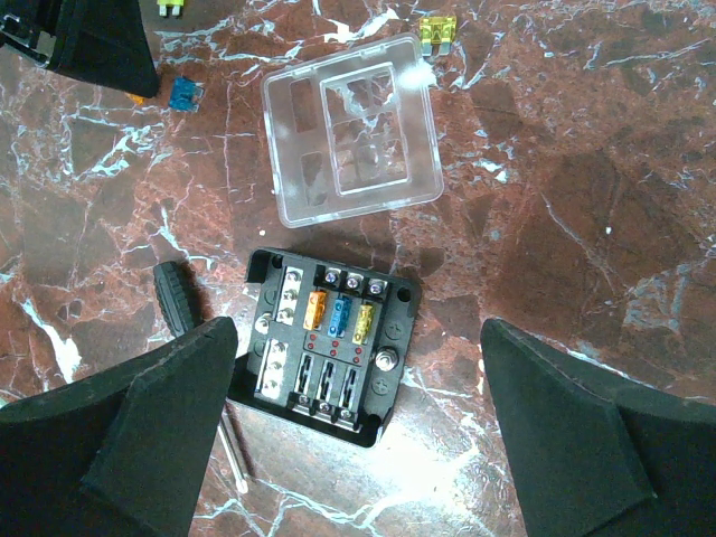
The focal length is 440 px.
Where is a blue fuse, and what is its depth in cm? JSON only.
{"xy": [341, 307], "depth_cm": 21.2}
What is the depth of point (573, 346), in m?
0.22
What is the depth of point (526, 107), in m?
0.22
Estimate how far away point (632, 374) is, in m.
0.21
